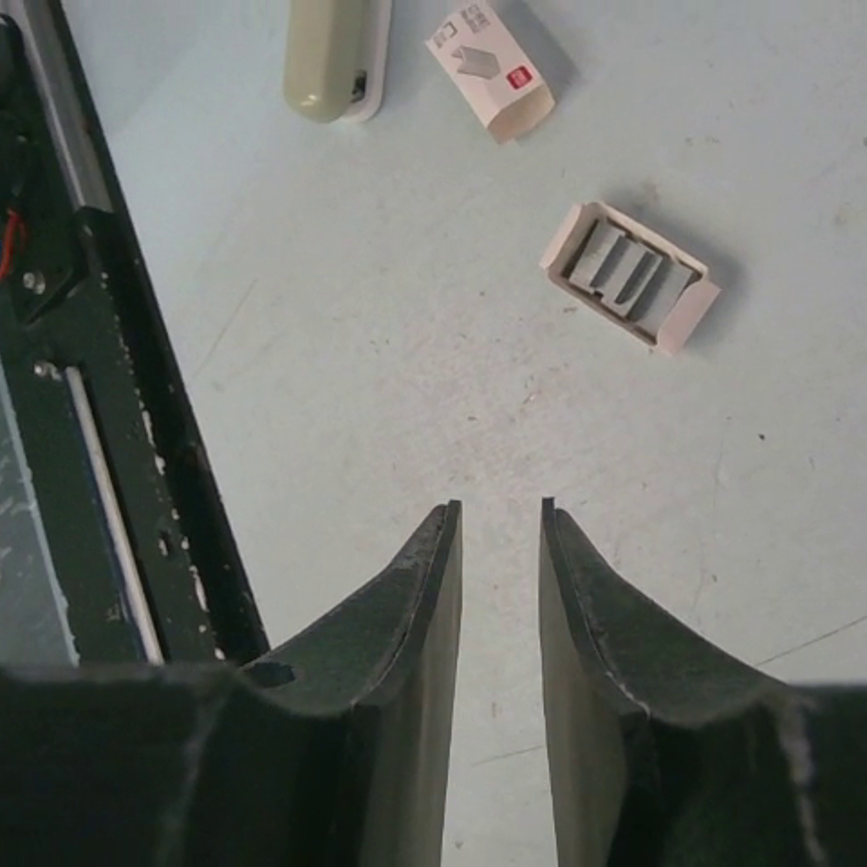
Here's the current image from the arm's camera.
Is the gripper going to be short of the small cardboard staple box at column 661, row 333 even after moving 20 centimeters in the direction it points?
no
Does the small cardboard staple box at column 661, row 333 lie on the left-hand or right-hand side of the gripper?
right
How far ahead along the tool axis is the stapler from the TCP (cm)?
24 centimeters
